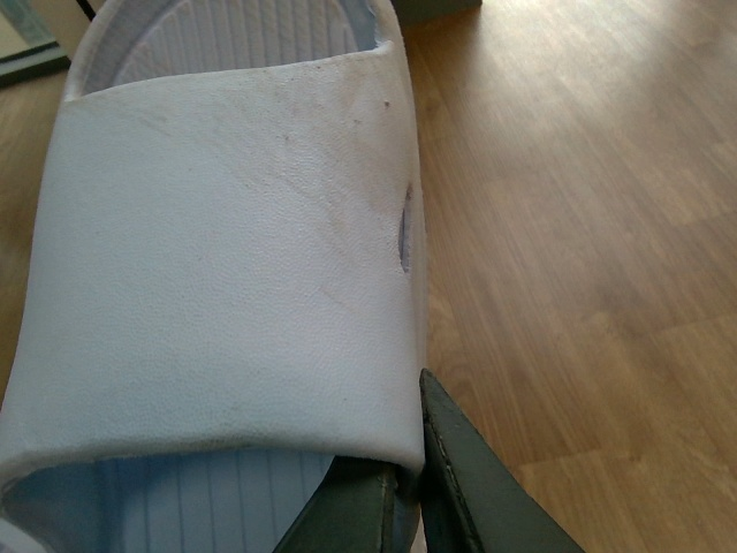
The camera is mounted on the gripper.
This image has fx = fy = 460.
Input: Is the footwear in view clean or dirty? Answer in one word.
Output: Dirty
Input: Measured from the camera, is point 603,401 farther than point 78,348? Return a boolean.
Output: True
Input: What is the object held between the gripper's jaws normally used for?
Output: It is worn on the foot to protect it while walking.
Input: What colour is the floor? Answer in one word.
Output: Brown
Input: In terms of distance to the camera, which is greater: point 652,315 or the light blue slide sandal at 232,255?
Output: Point 652,315.
